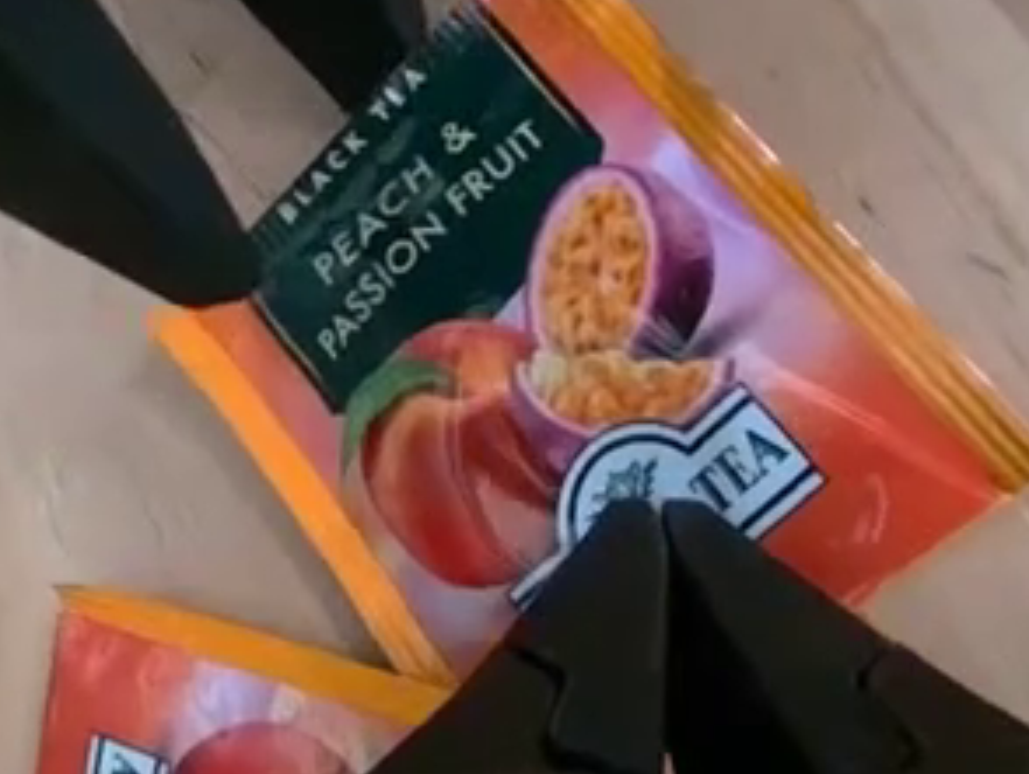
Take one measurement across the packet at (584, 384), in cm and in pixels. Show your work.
True size ≈ 6.4 cm
Opposite edges: (355, 602), (795, 186)
Size in the image = √((795 − 355)² + (602 − 186)²) = 606 px
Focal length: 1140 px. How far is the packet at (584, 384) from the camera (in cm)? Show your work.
Depth = focal length × true size / size in the image = 1140 × 6.4 / 606 = 12.0 cm
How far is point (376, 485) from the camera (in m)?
0.125
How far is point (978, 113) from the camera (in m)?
0.108
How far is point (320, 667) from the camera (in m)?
0.125
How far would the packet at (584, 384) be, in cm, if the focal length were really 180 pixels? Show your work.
Depth = focal length × true size / size in the image = 180 × 6.4 / 606 = 1.9 cm
